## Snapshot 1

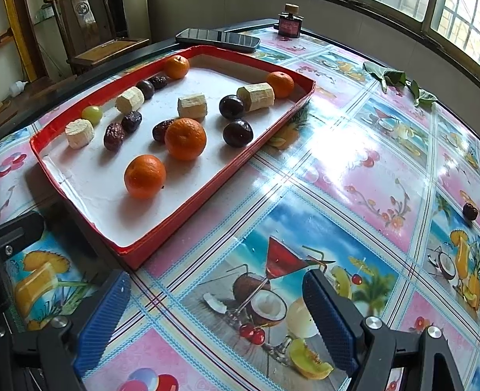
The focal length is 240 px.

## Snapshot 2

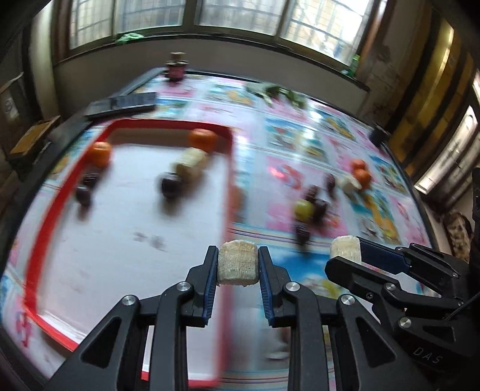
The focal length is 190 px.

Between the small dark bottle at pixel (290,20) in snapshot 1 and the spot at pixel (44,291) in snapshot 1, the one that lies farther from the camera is the small dark bottle at pixel (290,20) in snapshot 1.
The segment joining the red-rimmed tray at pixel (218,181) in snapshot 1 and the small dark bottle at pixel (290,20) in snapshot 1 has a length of 0.540 m.
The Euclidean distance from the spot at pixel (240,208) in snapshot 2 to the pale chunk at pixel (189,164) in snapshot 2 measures 0.075 m.
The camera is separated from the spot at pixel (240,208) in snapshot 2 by 0.210 m.
